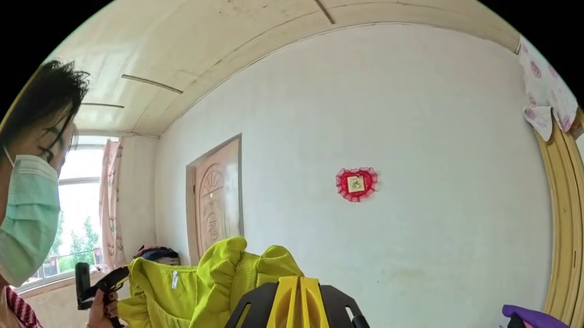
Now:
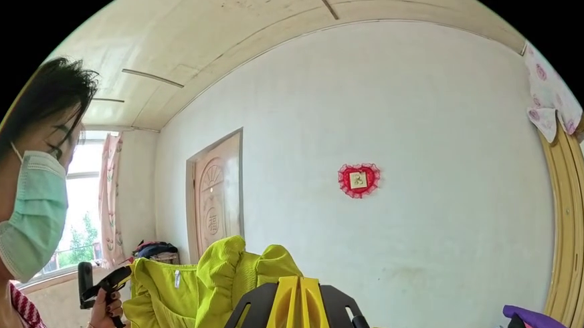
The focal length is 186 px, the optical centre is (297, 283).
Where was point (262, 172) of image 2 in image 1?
[261, 177]
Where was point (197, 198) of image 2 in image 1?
[197, 203]
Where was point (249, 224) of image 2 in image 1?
[248, 229]
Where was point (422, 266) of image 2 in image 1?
[420, 268]
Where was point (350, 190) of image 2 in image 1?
[348, 194]
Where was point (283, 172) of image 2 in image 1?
[282, 177]
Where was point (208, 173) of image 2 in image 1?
[208, 178]
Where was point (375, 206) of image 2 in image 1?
[373, 209]
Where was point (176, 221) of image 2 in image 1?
[176, 226]
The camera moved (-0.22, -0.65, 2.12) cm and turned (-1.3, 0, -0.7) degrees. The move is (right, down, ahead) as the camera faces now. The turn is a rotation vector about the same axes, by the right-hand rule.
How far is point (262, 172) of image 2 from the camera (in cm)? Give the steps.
In image 1: (261, 177)
Lens distortion: too large to triangulate
Estimated depth ≈ 208.2 cm
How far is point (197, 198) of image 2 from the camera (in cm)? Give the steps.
In image 1: (197, 203)
Lens distortion: too large to triangulate
Estimated depth ≈ 274.7 cm
